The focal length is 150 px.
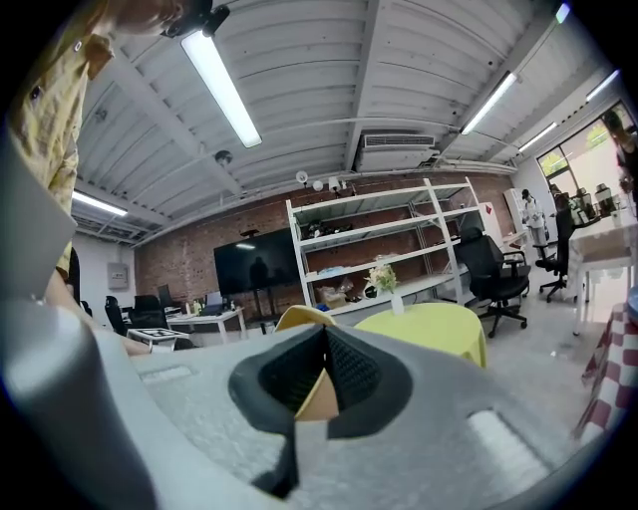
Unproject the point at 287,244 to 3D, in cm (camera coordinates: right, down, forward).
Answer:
(-44.4, -11.2, 201.6)

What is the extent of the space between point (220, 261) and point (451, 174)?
5.142 m

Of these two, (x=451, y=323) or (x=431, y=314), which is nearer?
(x=451, y=323)

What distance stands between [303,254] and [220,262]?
1.324 meters

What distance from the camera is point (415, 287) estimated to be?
1.797 meters

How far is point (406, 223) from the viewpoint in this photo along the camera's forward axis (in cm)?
189.3

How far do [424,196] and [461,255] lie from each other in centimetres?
132.4

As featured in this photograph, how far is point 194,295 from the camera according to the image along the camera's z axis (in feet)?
8.262

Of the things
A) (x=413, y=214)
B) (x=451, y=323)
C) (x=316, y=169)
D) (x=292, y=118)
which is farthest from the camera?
(x=316, y=169)

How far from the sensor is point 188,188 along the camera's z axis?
7.421 ft

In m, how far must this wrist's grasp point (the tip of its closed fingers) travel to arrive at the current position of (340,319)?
2.475

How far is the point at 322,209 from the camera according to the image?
2.093 metres

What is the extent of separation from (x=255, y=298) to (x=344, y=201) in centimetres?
190.3

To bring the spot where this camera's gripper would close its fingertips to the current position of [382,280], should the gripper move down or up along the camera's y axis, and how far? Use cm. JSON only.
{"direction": "down", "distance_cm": 10.9}

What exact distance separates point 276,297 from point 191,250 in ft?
7.079

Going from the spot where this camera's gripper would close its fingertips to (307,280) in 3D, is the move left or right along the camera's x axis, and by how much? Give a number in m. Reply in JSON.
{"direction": "left", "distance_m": 0.147}

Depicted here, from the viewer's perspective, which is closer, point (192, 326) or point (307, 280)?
point (307, 280)

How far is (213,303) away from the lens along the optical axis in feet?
6.884

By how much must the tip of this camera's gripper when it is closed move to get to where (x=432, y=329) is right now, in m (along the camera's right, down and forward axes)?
(0.503, 0.287, 0.429)

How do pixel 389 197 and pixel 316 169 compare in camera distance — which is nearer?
pixel 389 197

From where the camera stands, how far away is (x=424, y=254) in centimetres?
244.7

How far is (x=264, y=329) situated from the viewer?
6.821 ft

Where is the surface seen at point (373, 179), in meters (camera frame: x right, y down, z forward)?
(1.042, -1.437, 2.705)

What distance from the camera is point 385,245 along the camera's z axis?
8.245ft

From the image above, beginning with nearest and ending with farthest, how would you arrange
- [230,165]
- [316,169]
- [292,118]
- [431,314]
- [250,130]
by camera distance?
1. [431,314]
2. [250,130]
3. [292,118]
4. [230,165]
5. [316,169]

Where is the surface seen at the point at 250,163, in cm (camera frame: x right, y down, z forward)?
(-120.0, -153.7, 224.7)

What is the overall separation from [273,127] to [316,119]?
0.613 metres
